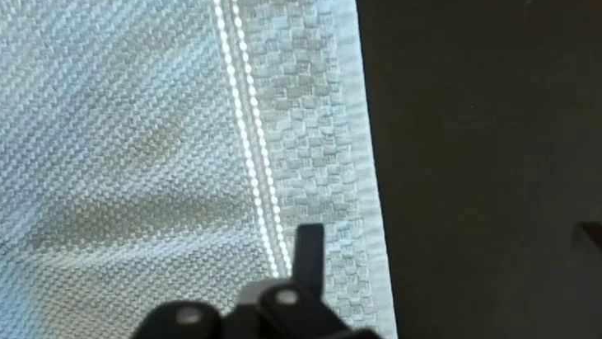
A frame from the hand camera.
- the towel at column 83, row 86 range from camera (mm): 310
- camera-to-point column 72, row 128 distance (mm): 320
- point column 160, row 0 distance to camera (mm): 291
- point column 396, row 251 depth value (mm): 340
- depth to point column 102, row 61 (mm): 304
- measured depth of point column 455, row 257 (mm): 340
